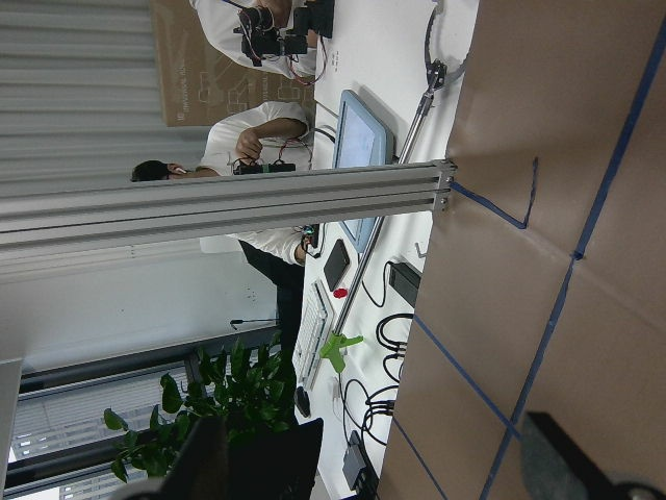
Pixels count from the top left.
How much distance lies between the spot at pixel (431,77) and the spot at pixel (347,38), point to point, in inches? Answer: About 15 in.
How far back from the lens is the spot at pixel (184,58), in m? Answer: About 2.65 m.
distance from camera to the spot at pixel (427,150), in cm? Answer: About 83 cm.
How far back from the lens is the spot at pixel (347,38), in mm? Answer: About 1046 mm.
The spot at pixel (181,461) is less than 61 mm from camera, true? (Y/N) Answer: N.
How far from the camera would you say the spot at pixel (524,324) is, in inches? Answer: About 22 in.
